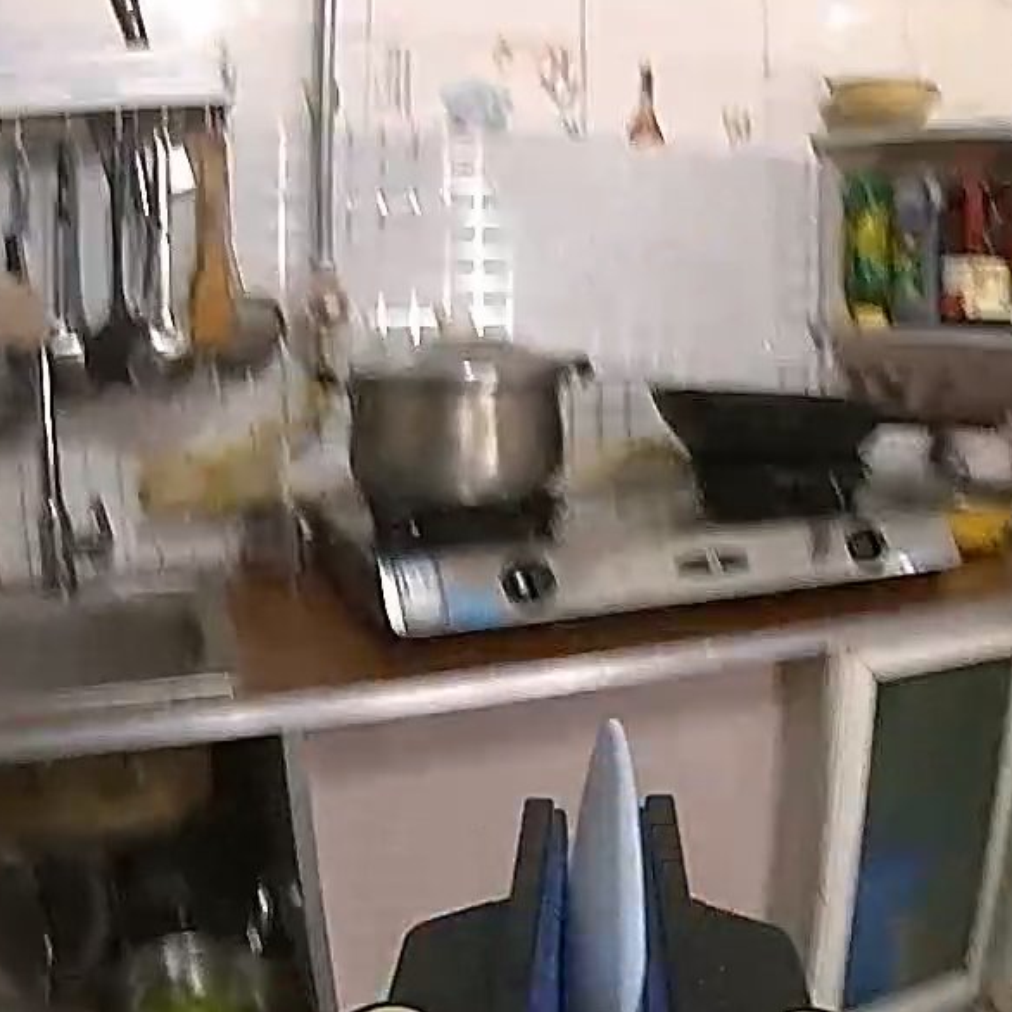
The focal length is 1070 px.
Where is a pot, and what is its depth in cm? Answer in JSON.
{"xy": [456, 423], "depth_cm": 111.7}
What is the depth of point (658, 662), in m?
1.040
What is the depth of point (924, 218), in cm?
160.0
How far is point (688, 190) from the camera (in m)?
1.602
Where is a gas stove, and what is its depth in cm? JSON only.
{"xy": [619, 550], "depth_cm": 110.6}
